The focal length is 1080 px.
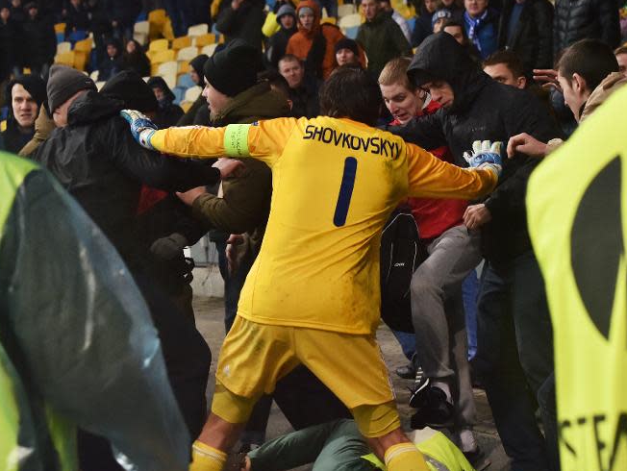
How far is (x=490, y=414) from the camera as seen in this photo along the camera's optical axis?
19.0ft

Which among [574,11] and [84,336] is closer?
[84,336]

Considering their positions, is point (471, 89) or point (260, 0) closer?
point (471, 89)

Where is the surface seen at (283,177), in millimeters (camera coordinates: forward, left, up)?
(4005, 113, 217)

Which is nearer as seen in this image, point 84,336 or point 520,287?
point 84,336

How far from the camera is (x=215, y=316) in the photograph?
8910 mm

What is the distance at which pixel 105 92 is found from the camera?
16.3 feet

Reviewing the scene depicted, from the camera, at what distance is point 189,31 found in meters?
18.3

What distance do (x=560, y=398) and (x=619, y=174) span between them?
1.19 ft

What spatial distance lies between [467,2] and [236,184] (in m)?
5.41

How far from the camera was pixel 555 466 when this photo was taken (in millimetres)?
4501

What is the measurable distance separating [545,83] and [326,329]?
9.56 feet

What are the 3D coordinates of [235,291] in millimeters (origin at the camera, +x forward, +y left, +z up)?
(5501, 401, -288)

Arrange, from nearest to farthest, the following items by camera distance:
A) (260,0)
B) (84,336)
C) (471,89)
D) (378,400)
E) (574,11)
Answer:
(84,336), (378,400), (471,89), (574,11), (260,0)

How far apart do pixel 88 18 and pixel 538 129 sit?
16.3 metres

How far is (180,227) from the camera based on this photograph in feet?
16.7

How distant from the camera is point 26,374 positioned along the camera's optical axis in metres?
2.04

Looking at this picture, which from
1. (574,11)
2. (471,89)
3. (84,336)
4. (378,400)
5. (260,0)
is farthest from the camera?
(260,0)

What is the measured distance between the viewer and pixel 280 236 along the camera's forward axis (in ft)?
13.1

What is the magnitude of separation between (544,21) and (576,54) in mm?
4353

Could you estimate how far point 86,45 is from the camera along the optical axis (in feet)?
65.8

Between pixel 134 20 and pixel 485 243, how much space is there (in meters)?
15.5

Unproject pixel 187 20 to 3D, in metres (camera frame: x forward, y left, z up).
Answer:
(18.26, 2.15, 3.66)
